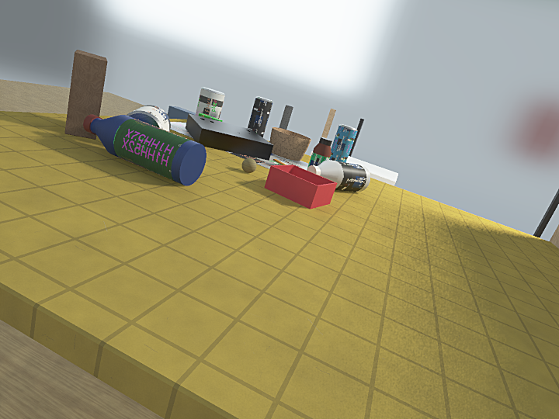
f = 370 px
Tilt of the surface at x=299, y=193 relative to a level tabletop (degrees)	90 degrees
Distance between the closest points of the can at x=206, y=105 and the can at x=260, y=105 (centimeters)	10.4 cm
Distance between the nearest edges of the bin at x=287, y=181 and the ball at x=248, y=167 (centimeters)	5.9 cm
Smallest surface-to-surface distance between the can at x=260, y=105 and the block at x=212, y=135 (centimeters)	1.5 cm
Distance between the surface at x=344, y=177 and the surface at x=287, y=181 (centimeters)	19.9 cm
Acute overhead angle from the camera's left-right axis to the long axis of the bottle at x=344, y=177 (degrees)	38 degrees
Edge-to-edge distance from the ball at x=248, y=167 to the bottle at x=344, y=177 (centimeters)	11.3 cm
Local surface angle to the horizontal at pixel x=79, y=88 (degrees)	90 degrees
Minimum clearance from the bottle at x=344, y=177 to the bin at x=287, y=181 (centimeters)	4.8 cm
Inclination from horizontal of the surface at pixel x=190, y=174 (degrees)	90 degrees
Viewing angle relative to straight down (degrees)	73 degrees
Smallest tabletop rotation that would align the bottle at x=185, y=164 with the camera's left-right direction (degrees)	21 degrees
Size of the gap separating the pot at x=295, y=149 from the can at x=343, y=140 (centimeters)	6.3 cm
